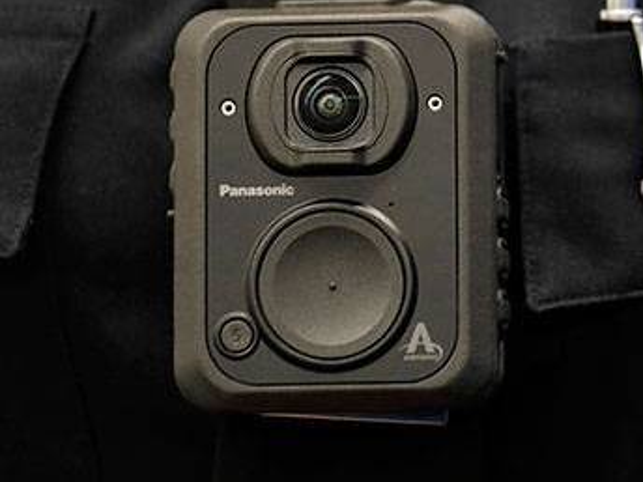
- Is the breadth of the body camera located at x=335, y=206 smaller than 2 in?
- no
